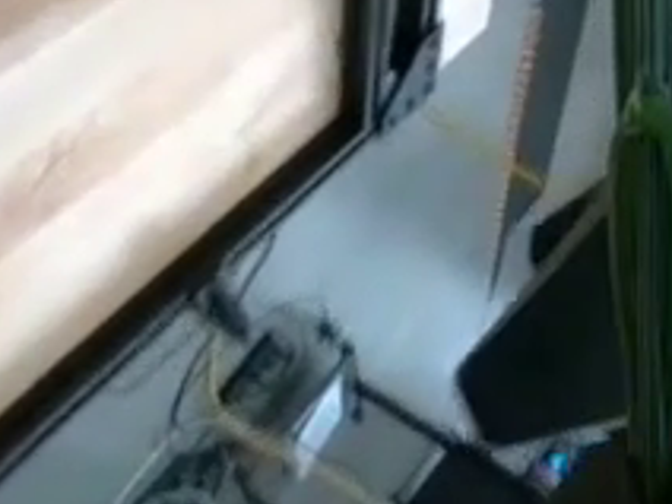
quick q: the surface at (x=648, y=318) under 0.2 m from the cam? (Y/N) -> Y
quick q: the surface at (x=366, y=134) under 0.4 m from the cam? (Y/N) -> N
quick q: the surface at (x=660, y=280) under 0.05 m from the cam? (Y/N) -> N
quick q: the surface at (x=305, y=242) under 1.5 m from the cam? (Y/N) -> N
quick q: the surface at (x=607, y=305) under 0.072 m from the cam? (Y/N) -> N
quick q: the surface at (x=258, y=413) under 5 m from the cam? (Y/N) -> Y
